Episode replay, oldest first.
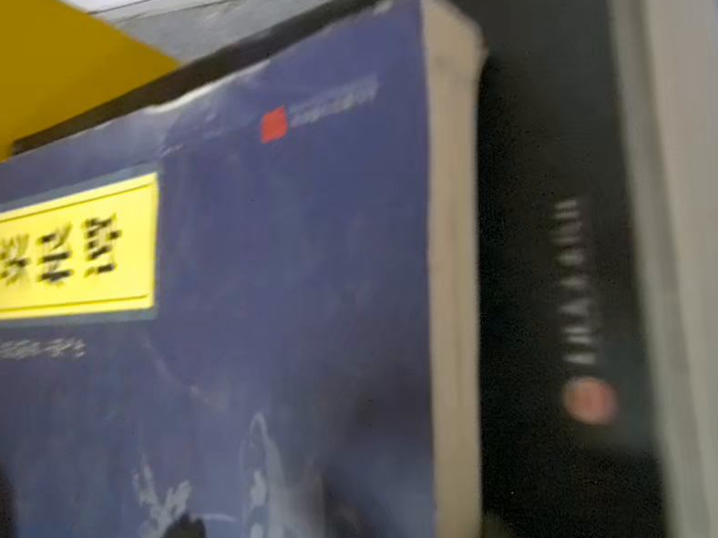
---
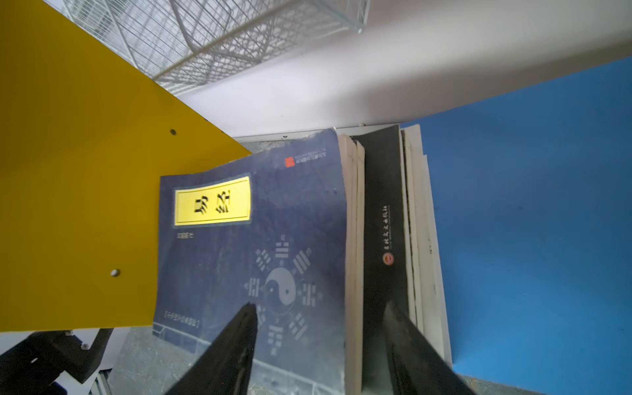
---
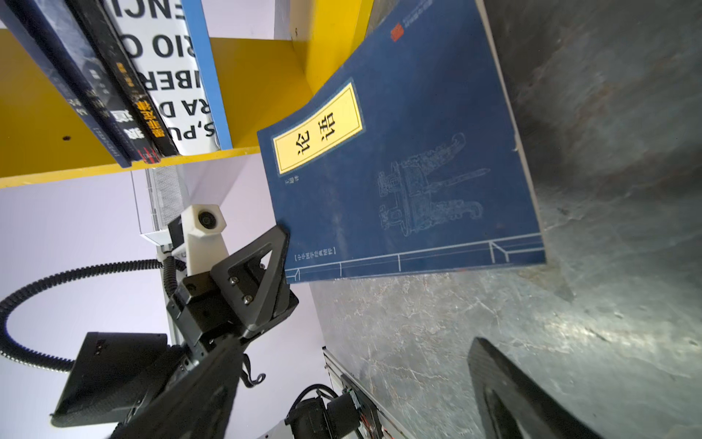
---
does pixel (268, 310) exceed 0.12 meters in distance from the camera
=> Yes.
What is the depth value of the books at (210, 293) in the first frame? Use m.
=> 0.12
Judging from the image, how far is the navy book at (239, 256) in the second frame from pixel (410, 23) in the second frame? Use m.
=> 0.32
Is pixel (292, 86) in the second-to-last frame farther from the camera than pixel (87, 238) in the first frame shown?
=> Yes.
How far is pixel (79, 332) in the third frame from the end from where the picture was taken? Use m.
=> 0.15
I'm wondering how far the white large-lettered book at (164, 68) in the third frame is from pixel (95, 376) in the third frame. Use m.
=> 0.23
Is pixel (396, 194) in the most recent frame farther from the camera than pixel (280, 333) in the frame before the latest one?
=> Yes.
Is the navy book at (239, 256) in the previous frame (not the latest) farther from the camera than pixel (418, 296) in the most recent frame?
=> No.
